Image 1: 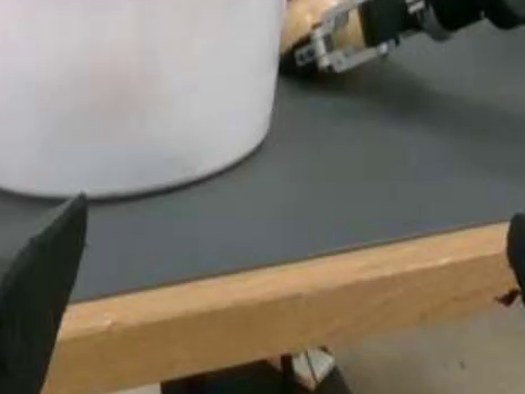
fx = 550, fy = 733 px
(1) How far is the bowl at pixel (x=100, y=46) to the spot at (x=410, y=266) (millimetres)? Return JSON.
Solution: {"answer_mm": 157}
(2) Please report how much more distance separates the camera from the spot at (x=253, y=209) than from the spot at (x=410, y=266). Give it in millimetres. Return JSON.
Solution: {"answer_mm": 38}
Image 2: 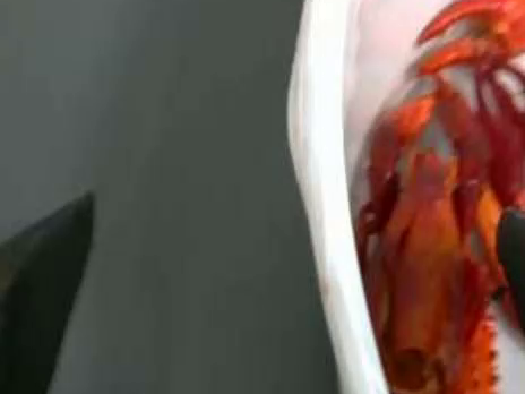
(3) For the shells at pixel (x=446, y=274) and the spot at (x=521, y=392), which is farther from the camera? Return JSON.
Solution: {"answer": "spot at (x=521, y=392)"}
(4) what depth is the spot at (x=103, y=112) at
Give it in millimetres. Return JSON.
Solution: {"answer_mm": 181}
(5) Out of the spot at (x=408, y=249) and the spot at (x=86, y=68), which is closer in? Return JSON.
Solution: {"answer": "spot at (x=408, y=249)"}
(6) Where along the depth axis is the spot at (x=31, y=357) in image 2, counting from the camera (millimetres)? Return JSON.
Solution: {"answer_mm": 99}
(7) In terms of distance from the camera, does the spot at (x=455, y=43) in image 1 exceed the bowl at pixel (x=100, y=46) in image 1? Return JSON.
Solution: {"answer": true}
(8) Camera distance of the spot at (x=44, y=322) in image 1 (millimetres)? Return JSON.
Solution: {"answer_mm": 112}
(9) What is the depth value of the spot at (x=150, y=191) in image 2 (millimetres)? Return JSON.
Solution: {"answer_mm": 175}
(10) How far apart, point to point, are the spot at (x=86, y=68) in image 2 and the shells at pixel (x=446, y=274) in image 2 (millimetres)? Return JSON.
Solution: {"answer_mm": 124}
